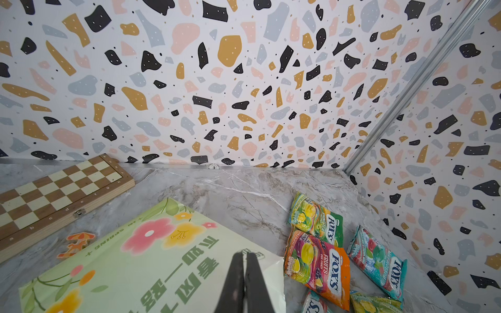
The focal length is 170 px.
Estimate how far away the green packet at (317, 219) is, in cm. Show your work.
Physical size ≈ 16.7 cm
Edges: (292, 206), (342, 233)
Size in the image = √((342 - 292)² + (233 - 206)²) = 57 px
Depth = focal length × physical size / size in the image = 170 × 16.7 / 57 = 49.8 cm
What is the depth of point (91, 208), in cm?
38.6
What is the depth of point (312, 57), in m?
0.465
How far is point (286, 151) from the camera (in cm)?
66.3
